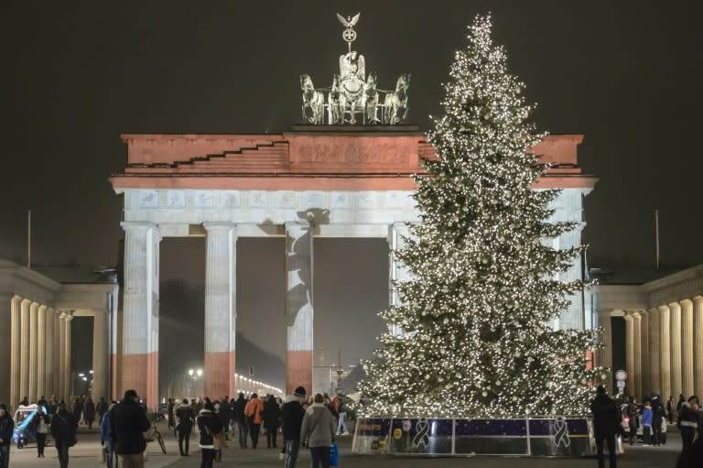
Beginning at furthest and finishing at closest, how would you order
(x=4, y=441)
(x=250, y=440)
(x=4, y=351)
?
(x=4, y=351) → (x=250, y=440) → (x=4, y=441)

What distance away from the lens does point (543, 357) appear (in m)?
39.4

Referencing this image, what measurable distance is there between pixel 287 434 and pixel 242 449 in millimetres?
20043

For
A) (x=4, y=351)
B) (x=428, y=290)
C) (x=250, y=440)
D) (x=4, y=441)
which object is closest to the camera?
(x=4, y=441)

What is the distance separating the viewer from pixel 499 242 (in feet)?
130

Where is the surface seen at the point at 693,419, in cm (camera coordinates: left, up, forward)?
(-962, -520, 4059)

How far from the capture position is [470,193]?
4009cm

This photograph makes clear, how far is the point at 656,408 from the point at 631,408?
3.04 meters

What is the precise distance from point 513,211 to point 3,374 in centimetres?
4390

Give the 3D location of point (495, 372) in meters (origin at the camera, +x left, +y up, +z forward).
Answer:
(-3.91, -3.75, 39.12)

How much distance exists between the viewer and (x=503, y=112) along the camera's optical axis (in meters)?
40.7

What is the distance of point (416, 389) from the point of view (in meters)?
40.0

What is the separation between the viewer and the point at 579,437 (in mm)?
38938

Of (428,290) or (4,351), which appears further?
(4,351)

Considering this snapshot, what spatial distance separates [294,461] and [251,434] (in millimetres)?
21232

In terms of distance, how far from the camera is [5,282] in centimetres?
7850

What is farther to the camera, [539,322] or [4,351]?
[4,351]

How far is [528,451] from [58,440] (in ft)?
40.2

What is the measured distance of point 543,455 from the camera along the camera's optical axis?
3850cm

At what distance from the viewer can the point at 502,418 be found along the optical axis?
38469 mm

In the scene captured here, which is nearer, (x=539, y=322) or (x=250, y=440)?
(x=539, y=322)

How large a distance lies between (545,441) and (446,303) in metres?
4.61

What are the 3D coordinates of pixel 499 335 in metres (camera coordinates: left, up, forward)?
(-4.02, -2.76, 39.19)
